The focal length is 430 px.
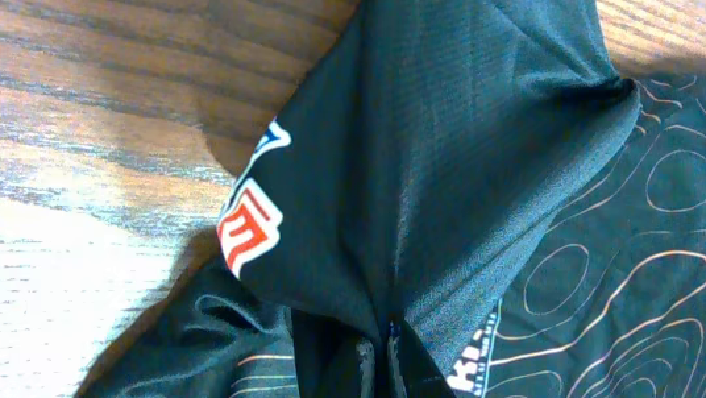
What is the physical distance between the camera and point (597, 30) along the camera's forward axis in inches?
7.18

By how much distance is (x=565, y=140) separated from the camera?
0.562ft

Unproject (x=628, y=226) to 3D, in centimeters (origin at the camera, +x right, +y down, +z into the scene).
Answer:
(15.4, 1.5, 22.8)

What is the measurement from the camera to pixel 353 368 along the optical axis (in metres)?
0.070

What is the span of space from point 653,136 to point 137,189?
0.247m

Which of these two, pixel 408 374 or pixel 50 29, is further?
pixel 50 29

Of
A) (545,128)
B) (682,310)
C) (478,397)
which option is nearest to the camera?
(545,128)

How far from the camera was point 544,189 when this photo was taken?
6.34 inches

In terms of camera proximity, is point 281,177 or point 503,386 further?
point 503,386

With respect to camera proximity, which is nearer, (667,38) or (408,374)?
(408,374)

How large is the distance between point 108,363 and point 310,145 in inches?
3.84

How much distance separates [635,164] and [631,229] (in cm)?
3.8

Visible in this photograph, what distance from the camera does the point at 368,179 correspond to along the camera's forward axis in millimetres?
139

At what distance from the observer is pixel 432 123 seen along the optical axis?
15.5 centimetres

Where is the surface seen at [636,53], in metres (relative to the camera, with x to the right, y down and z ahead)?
(0.145, -0.074, 0.206)

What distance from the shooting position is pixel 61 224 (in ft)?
0.437

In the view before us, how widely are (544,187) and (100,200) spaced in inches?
6.05

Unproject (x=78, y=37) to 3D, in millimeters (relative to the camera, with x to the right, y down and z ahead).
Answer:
(-78, -46, 125)

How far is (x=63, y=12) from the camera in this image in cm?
12.3

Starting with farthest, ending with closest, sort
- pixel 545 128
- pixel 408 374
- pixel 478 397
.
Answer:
pixel 478 397
pixel 545 128
pixel 408 374

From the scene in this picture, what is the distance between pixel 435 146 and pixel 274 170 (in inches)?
2.33

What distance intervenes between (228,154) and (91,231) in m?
0.047

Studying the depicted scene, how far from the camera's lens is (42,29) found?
0.400 feet
